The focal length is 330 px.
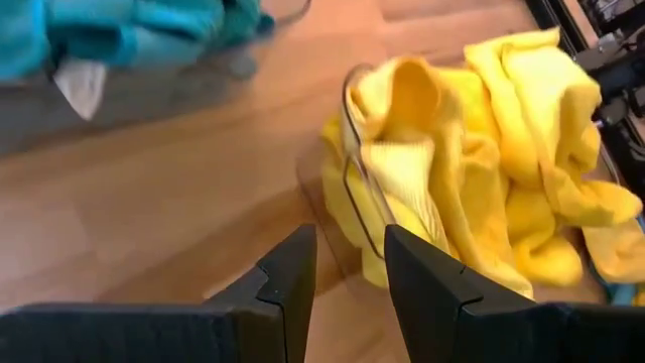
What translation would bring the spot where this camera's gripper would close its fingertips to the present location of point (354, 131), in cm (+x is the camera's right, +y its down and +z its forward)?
(0.6, -4.8, 6.8)

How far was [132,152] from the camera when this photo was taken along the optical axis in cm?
22.9

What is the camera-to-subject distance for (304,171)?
0.281 meters

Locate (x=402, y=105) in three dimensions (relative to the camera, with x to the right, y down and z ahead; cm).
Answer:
(4.1, -4.1, 17.1)

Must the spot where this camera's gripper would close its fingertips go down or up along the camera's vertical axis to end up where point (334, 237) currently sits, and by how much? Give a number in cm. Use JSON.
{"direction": "down", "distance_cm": 2.5}

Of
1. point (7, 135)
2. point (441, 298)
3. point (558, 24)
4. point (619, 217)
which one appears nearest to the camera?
point (441, 298)

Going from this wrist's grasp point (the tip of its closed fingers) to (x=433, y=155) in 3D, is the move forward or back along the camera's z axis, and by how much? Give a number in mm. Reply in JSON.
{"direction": "forward", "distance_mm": 64}

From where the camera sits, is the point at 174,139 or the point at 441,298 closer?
the point at 441,298

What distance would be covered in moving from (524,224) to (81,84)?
0.279m

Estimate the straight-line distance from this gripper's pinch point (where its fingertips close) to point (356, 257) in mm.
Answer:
176

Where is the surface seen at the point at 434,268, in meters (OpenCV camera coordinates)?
(0.025, 0.019, 0.073)

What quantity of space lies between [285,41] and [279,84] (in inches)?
1.88

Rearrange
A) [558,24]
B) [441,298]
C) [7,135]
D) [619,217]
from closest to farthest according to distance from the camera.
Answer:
[441,298] < [7,135] < [619,217] < [558,24]

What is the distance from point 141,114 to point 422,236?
0.700 ft

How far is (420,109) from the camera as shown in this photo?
0.170m

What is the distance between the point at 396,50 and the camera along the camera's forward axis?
370mm

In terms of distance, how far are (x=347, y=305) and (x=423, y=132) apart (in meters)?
0.158

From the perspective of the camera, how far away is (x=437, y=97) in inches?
6.37

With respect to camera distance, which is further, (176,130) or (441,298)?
(176,130)

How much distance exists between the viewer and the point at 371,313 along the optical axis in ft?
0.891

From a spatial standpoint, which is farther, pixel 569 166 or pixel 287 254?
pixel 569 166

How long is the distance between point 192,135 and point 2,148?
0.111m

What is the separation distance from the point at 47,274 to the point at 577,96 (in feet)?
1.146

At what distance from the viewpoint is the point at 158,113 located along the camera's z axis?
244 millimetres

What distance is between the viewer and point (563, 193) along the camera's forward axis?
8.74 inches

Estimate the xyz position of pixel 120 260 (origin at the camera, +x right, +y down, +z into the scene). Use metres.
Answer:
(-0.132, 0.049, 0.208)

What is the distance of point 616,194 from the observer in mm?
265
